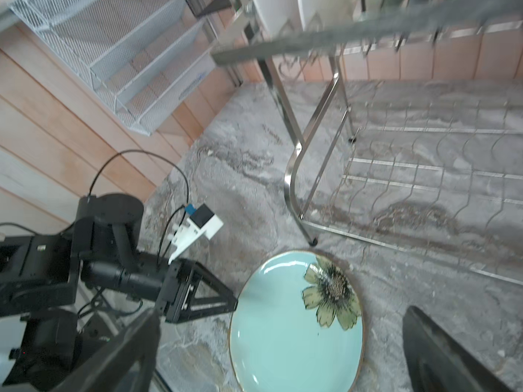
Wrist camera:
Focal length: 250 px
Prompt: Looking at this frame, how far are the fingertips from the plate @ (295, 339) in mm? Number only.
Response: 311

